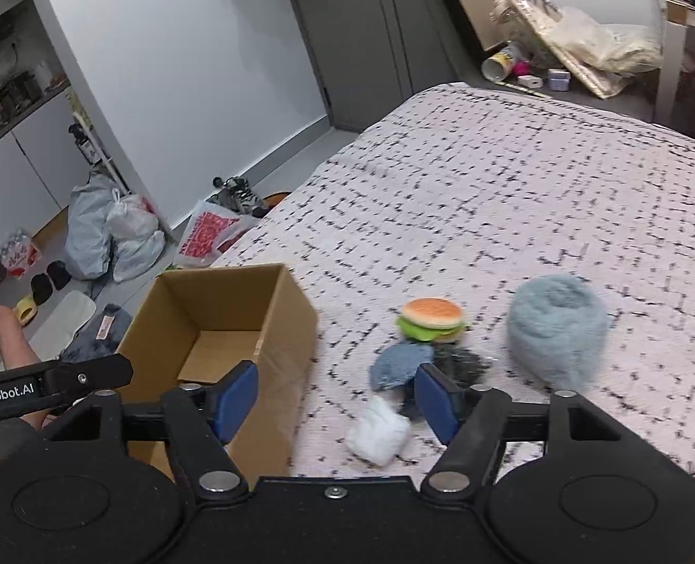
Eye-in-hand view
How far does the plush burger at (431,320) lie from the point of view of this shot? ~31.8 centimetres.
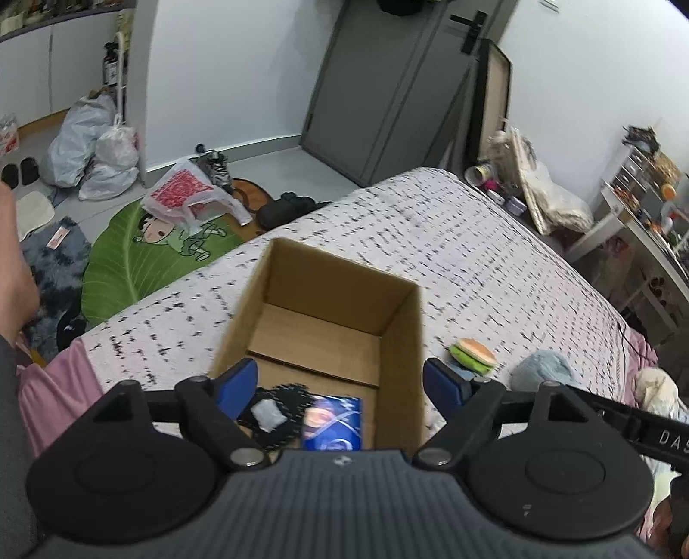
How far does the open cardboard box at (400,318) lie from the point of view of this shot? ~31.8 centimetres.
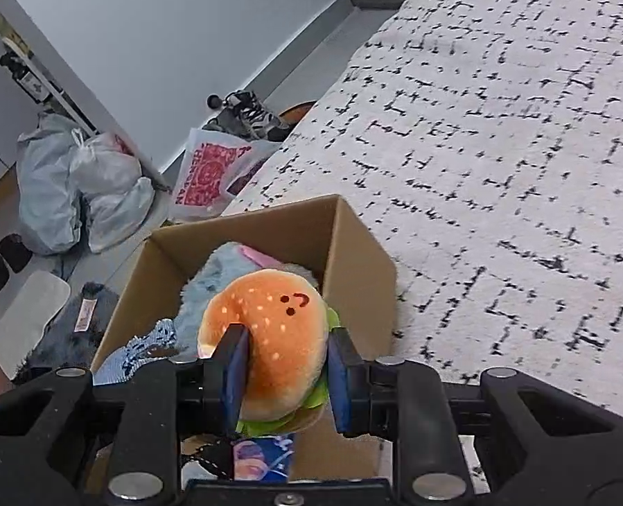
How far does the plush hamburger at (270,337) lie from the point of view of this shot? ~13.4 centimetres.
